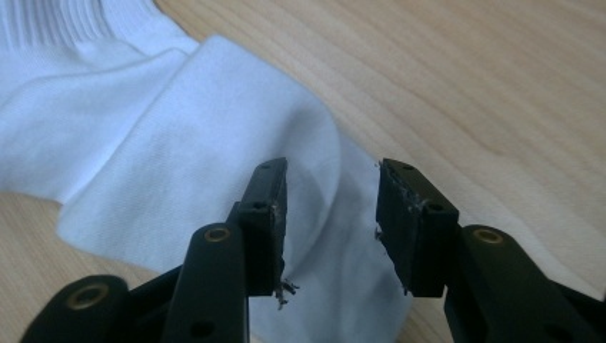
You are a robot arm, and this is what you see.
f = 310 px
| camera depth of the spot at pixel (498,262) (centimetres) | 6.0 |
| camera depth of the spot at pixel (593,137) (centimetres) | 12.9 |
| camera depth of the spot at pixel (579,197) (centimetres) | 12.3 |
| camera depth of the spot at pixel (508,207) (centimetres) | 12.3 |
